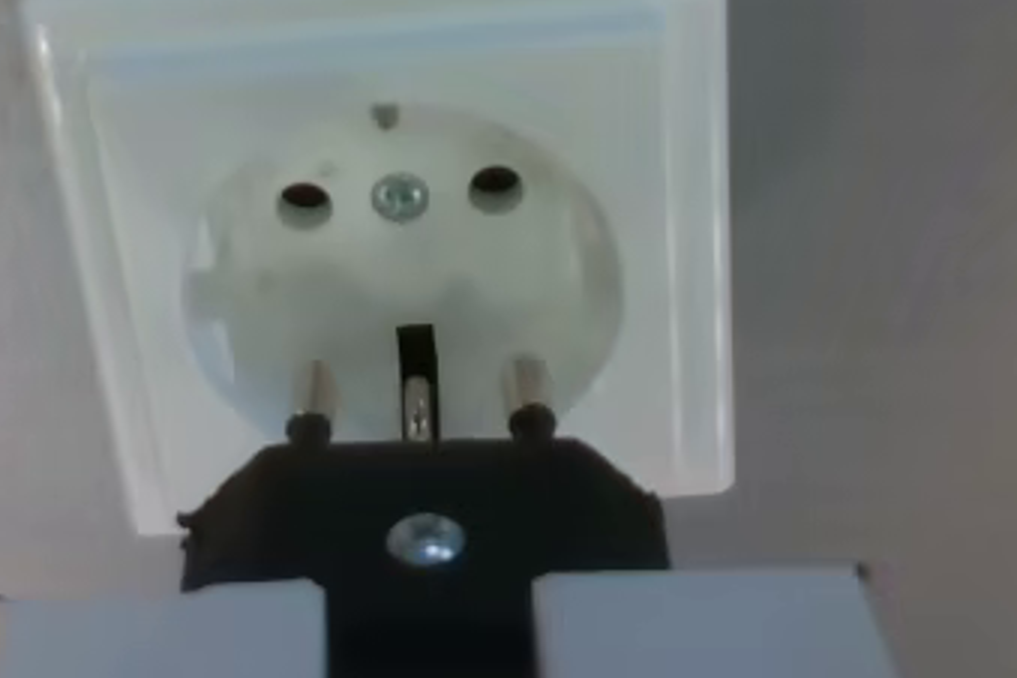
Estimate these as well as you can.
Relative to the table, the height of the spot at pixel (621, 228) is 5 cm.
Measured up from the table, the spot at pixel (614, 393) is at 5 cm.
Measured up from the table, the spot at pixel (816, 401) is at 0 cm.
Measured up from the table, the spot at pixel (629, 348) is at 5 cm.
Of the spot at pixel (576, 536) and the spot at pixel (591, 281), the spot at pixel (591, 281) is lower.
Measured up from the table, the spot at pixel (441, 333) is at 3 cm.
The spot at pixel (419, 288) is 3 cm above the table.
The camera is 19 cm above the table.
